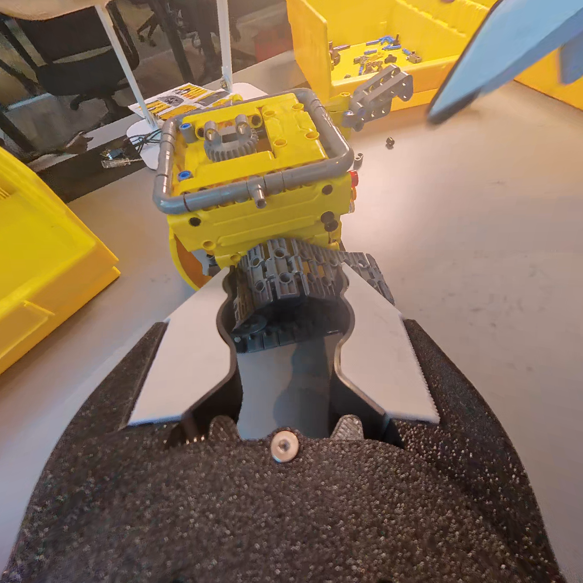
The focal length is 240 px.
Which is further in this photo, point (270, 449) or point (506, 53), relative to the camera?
point (506, 53)

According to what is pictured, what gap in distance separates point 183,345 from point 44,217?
0.360 metres

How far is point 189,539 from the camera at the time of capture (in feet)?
0.132

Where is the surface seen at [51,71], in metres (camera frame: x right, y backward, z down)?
(-1.309, -1.334, -1.201)

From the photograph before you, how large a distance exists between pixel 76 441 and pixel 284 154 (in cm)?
12.5

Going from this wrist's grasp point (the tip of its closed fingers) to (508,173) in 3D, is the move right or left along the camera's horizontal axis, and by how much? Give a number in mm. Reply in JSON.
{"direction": "right", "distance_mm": 228}

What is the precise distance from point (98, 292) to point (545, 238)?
404mm

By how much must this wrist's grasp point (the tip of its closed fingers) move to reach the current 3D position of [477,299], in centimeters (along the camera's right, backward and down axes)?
(14.5, -3.8, 2.1)

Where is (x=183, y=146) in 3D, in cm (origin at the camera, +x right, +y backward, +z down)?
(-6.1, -13.9, -8.3)

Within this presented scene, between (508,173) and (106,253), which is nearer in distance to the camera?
(106,253)

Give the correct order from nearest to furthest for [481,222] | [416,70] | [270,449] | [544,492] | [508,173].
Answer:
[270,449] < [544,492] < [481,222] < [508,173] < [416,70]

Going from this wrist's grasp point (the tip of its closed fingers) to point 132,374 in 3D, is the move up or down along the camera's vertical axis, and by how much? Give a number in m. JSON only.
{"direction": "down", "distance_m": 0.039}

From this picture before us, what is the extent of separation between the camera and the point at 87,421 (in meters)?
0.060

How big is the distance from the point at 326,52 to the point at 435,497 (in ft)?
1.235

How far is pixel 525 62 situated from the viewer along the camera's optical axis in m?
0.076

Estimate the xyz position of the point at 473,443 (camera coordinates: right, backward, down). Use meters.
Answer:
(0.042, -0.057, 0.035)

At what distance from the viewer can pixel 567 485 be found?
5.17 inches

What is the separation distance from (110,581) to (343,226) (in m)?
0.247

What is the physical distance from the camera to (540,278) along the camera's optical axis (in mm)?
194

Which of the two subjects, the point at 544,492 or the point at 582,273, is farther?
the point at 582,273

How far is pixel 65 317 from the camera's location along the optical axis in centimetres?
21.5

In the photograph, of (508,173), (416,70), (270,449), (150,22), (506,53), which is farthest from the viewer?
(150,22)

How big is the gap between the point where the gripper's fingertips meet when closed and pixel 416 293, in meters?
0.113

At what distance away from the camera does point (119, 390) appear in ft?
0.220

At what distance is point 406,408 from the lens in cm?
6.4

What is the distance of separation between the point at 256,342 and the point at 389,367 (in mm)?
106

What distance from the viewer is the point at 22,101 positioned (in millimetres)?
2443
